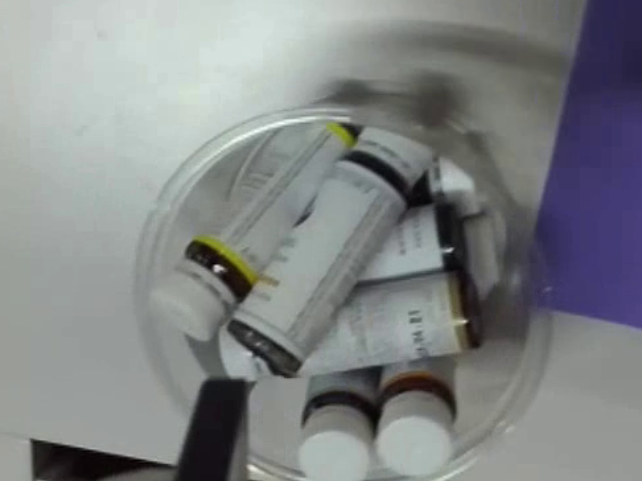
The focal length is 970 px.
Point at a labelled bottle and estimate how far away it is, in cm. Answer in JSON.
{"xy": [200, 294], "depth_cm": 27.4}
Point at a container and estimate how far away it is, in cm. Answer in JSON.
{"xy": [499, 369], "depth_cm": 35.0}
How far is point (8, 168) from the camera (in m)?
0.353
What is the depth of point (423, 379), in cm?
29.0
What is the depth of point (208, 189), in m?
0.341
